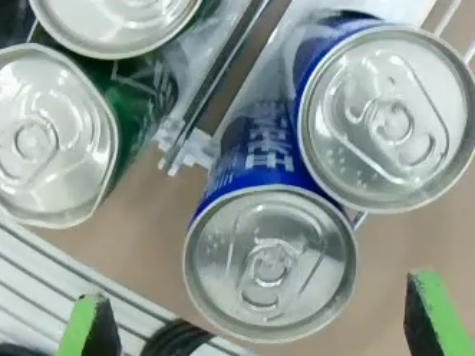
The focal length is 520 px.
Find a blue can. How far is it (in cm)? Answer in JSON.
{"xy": [269, 263], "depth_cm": 14.4}
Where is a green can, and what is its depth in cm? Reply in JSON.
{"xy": [56, 125], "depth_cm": 12.8}
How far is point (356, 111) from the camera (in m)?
0.133
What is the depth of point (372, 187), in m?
0.138
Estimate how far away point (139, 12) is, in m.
0.122
